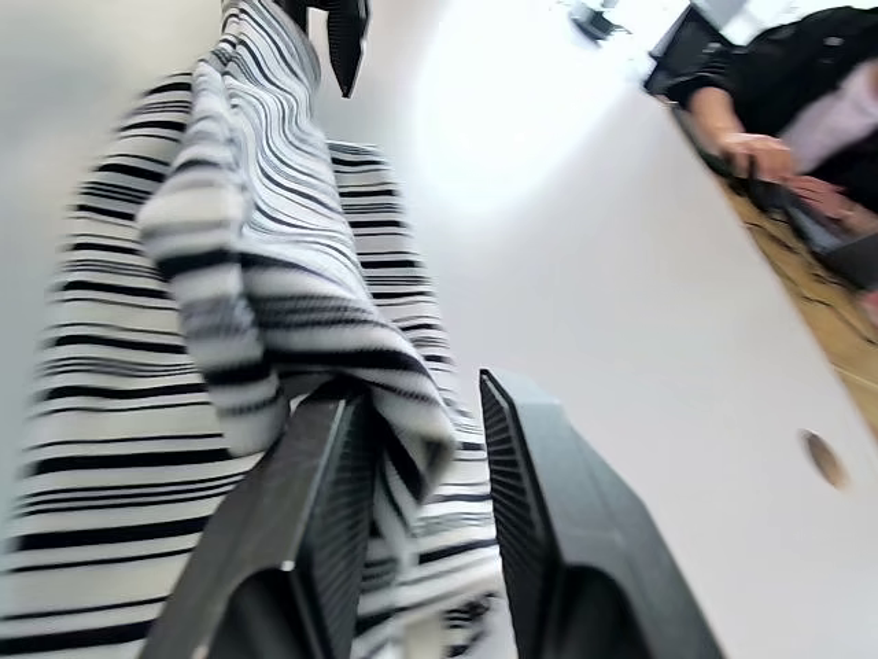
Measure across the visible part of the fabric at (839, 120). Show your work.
Physical span ≈ 9.6 cm
Opposite edges: (822, 97), (855, 141)
Span in pixels = √((855 − 822)² + (141 − 97)²) = 55 px
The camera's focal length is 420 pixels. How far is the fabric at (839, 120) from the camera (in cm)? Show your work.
Depth = focal length × physical span ÷ span in pixels = 420 × 9.6 ÷ 55 = 73.3 cm
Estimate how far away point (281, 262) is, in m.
0.077
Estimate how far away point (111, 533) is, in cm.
11.0
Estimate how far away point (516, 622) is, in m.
0.065
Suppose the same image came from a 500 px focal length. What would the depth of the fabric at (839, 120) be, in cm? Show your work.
Depth = focal length × physical span ÷ span in pixels = 500 × 9.6 ÷ 55 = 87.3 cm
